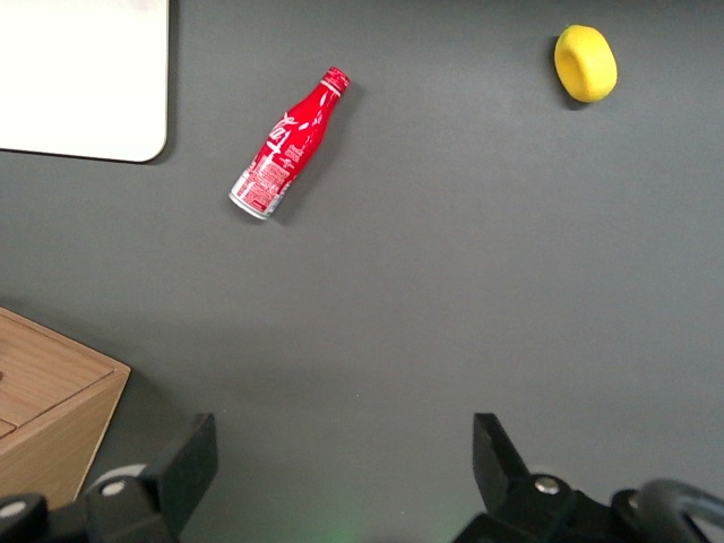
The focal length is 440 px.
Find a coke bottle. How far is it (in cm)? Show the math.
Location: (286, 144)
Opposite edges: (245, 210), (342, 71)
Span in pixels = √((342 - 245)² + (210 - 71)²) = 169 px
True span ≈ 19.2 cm
Depth = focal length · true span / span in pixels = 440 · 19.2 / 169 = 50.0 cm
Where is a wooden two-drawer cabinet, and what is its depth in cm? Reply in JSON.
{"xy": [51, 401], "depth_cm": 43.3}
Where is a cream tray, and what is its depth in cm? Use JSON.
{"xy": [79, 80], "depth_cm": 51.4}
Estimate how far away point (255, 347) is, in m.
0.563
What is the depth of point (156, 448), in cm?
58.4
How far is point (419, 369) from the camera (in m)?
0.567
